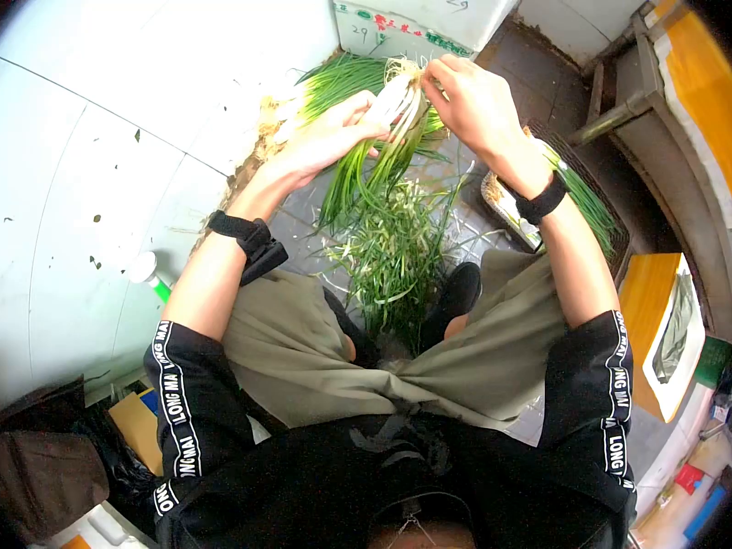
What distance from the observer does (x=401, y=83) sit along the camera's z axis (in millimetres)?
265

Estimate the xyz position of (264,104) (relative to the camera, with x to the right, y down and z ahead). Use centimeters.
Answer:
(-27.1, -46.3, 62.2)

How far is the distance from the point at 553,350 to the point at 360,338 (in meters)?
0.559

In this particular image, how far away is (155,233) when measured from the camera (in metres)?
0.534

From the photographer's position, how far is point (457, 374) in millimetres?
402

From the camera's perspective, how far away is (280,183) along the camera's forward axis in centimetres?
25.8

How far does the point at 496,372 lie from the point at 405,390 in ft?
0.483

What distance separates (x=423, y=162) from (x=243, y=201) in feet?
2.104

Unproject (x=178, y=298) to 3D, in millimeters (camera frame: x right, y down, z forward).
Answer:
(-191, 25, 239)

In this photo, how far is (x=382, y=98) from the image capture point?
264 mm

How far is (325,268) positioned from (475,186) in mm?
518

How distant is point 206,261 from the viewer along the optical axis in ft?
0.802

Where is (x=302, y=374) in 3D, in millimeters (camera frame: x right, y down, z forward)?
(-84, 132, 348)

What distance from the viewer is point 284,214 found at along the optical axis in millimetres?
778

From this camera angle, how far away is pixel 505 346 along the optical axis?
0.371 m

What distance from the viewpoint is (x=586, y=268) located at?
0.733ft
